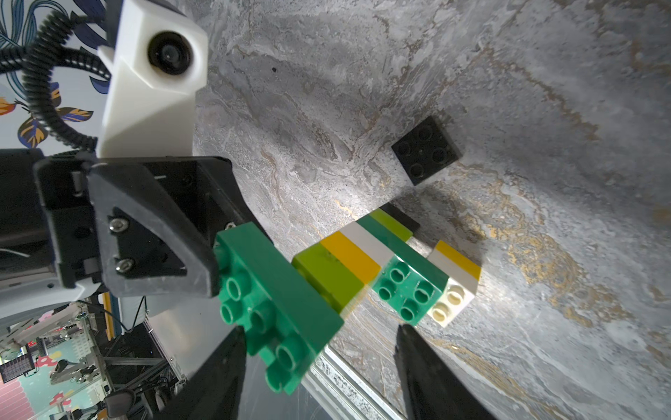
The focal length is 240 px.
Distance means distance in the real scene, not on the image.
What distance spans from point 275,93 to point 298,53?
0.149 ft

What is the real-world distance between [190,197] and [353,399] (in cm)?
27.1

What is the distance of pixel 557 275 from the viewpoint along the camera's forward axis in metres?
0.143

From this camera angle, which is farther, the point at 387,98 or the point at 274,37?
the point at 274,37

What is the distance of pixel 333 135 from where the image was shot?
0.216 meters

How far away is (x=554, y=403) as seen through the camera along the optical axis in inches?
6.15

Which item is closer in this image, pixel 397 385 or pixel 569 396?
pixel 569 396

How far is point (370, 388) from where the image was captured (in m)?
0.252

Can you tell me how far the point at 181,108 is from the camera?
13.6cm

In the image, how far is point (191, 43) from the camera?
0.117 meters

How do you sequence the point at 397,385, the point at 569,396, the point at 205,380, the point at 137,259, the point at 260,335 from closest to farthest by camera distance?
the point at 205,380, the point at 260,335, the point at 137,259, the point at 569,396, the point at 397,385

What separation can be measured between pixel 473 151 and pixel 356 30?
12.4 cm

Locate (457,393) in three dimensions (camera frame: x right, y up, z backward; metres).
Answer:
(0.035, -0.046, -0.061)

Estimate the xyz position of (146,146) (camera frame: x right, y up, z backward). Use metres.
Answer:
(-0.104, 0.032, -0.136)

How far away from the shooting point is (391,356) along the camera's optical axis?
22.7cm

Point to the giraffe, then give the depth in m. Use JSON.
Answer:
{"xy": [349, 254], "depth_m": 0.124}

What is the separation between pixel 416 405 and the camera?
81mm

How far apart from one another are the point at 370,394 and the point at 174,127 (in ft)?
0.963
